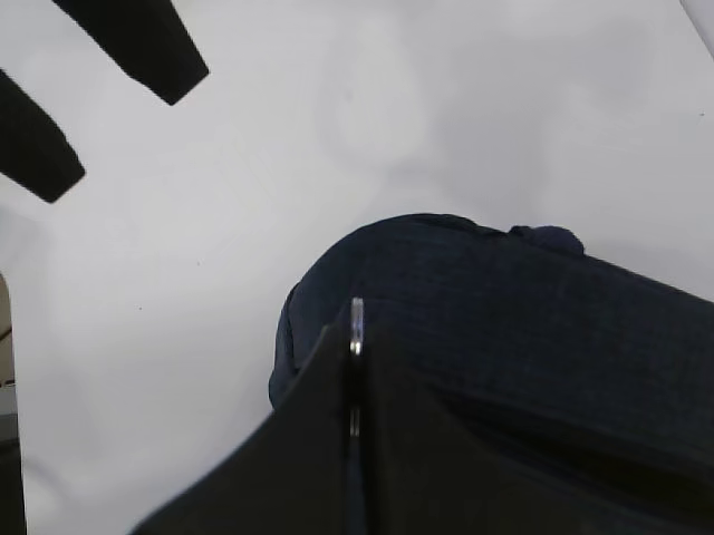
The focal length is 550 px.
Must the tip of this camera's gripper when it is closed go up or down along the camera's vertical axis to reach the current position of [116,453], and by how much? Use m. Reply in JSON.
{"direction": "down", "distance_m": 0.104}

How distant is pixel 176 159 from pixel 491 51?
27.7cm

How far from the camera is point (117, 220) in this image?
0.403 metres

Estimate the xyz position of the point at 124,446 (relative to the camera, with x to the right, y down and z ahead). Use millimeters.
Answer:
(-148, 126, 348)

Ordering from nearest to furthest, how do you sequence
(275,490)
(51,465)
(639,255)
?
(275,490)
(51,465)
(639,255)

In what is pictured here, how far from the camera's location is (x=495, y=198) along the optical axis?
0.420 metres

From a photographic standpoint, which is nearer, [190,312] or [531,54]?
[190,312]

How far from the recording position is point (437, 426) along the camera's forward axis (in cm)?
7.9

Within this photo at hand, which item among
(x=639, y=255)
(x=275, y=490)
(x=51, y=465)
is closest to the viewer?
(x=275, y=490)

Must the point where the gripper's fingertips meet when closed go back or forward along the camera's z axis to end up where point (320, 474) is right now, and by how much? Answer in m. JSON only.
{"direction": "back", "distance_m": 0.054}

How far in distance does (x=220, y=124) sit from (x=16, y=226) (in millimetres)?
165

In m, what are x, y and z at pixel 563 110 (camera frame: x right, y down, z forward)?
(0.168, -0.112, 0.452)

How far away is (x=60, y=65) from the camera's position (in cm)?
45.1

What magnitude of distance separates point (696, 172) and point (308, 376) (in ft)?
1.457

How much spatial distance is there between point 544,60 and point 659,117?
0.341 feet

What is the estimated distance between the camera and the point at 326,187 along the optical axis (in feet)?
1.363

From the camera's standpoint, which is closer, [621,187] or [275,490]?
[275,490]

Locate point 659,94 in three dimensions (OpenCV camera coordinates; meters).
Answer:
(0.250, -0.127, 0.460)

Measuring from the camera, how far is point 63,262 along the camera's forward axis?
1.282ft

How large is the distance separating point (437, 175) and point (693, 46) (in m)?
0.263

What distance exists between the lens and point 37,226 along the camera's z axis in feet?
1.313

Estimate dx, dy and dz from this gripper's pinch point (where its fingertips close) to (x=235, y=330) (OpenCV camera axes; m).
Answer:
(-0.083, 0.032, 0.254)

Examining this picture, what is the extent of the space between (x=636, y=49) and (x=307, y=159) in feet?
0.991

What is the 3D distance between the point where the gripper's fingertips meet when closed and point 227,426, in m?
0.263

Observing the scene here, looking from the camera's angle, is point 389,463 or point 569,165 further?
point 569,165

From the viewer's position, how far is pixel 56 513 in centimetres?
33.3

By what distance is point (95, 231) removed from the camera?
1.311ft
